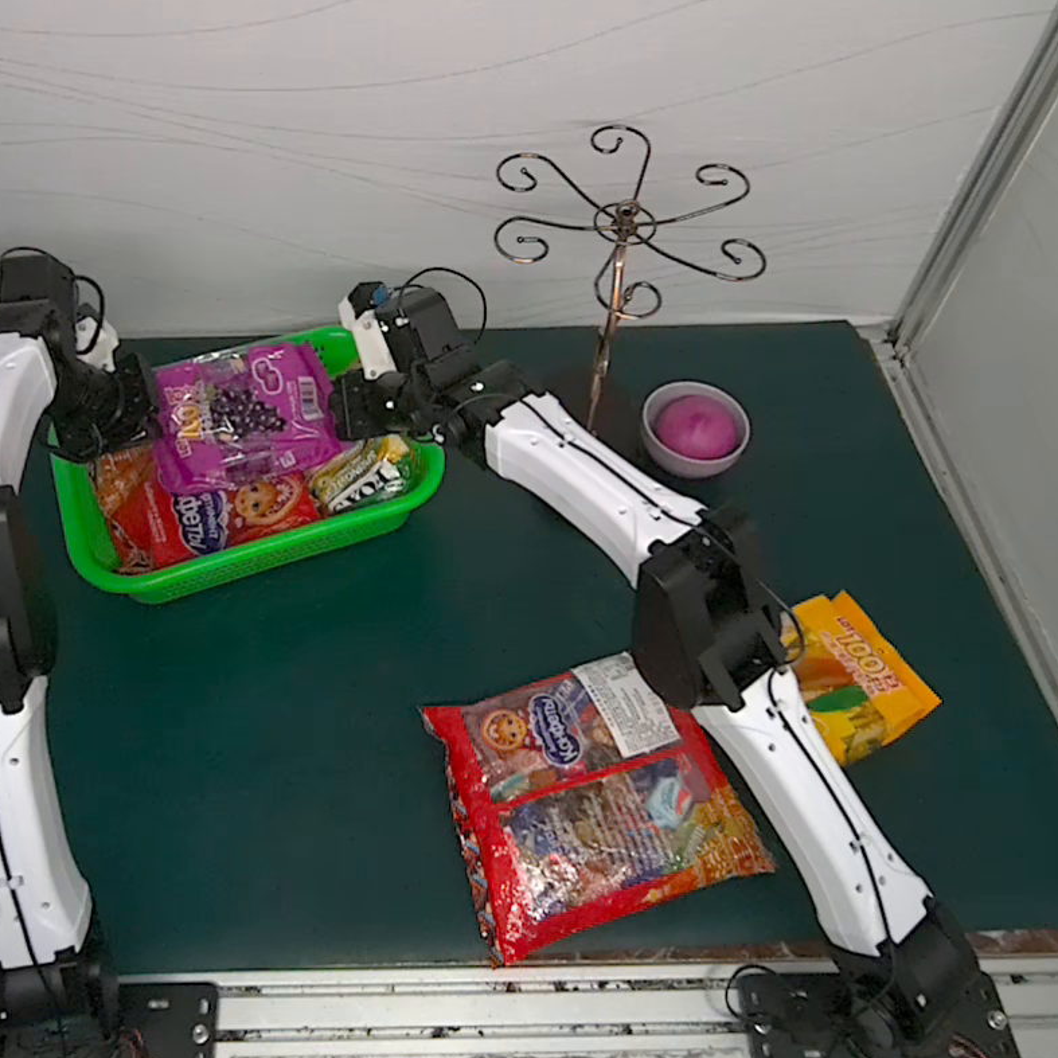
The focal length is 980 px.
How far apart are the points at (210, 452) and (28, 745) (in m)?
0.406
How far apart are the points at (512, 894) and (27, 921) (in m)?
0.368
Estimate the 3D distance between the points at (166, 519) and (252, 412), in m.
0.139
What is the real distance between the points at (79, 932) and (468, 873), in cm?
31.5
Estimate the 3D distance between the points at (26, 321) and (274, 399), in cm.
31.1
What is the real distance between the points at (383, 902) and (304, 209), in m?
0.726
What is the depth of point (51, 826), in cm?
65.2
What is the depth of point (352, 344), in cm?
94.1
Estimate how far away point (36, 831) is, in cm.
62.4
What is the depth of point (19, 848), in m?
0.621
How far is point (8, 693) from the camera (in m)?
0.590
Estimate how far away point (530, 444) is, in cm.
75.3
